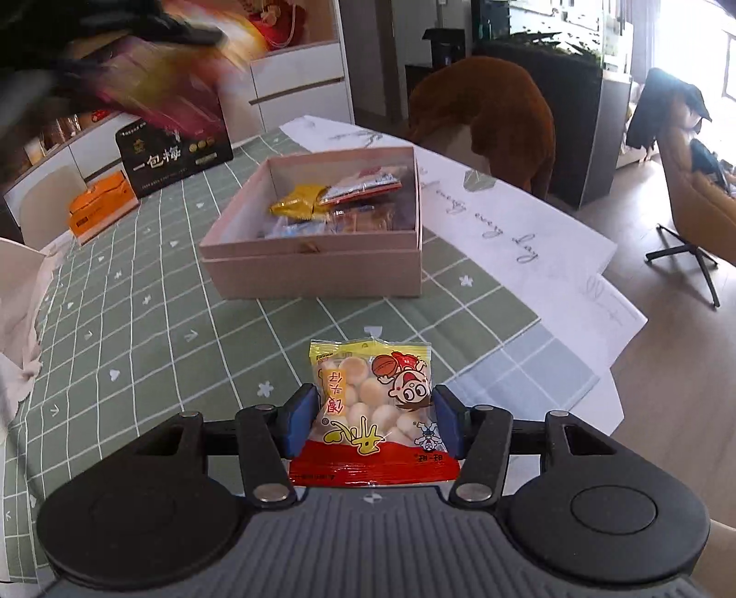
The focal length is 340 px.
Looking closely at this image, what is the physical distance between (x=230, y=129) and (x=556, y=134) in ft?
5.716

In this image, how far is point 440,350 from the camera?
0.263 meters

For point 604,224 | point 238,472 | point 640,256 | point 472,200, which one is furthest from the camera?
point 604,224

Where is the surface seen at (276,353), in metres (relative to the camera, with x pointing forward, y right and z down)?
(0.277, -0.079, 0.036)

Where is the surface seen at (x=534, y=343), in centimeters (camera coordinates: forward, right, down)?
(25.7, 13.3, 2.7)

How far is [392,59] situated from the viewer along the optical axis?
2574 millimetres

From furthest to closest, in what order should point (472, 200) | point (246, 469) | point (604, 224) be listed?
point (604, 224) > point (472, 200) > point (246, 469)

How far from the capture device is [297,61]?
1.172 metres

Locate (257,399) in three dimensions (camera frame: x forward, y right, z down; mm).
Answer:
(248, -87, 69)

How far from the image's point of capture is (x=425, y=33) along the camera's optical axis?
1847 millimetres

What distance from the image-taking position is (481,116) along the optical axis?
2.734 feet

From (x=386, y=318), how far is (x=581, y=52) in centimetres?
204.9

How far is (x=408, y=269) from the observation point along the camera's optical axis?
281mm

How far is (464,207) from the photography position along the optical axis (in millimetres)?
396

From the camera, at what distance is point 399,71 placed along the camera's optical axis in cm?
263.7

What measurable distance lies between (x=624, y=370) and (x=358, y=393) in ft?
4.522

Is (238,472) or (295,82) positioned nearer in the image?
(238,472)

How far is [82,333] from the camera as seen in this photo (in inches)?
12.71

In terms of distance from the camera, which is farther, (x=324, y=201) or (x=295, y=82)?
(x=295, y=82)

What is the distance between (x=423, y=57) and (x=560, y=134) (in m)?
1.369

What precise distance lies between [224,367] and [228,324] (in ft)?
0.162

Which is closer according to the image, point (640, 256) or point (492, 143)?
point (492, 143)

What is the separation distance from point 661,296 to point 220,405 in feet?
6.193
